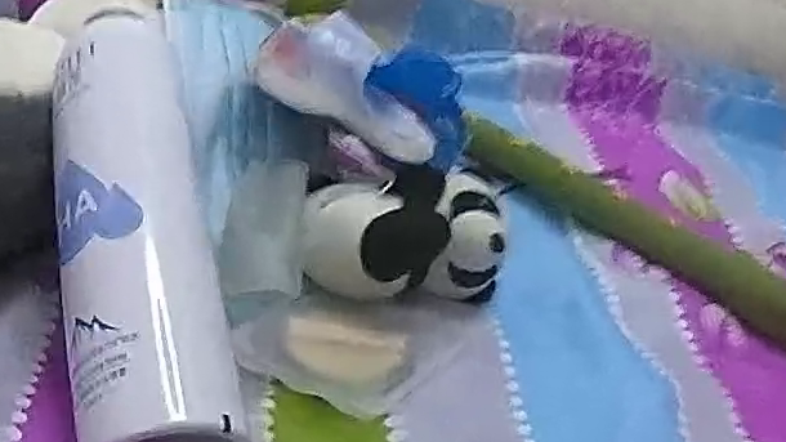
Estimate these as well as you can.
Which side edge, left or right, would the white spray can at 146,325 leave the frame through if it took the longest horizontal path out?
[A] right
[B] left
[A] right
With y pointing up, when moving the mouse from the small panda plush at 432,226 to the white spray can at 146,325, is the vertical offset positive or negative?
[A] negative
[B] positive
[A] negative
Which image half, right or left, should the arm drop a lid in so it is on the other side from the white spray can at 146,325?
[A] left
[B] right
[B] right
If the items were listed from top to bottom as they appear in the image, would the small panda plush at 432,226 come before the white spray can at 146,325?
[A] yes
[B] no
[A] yes
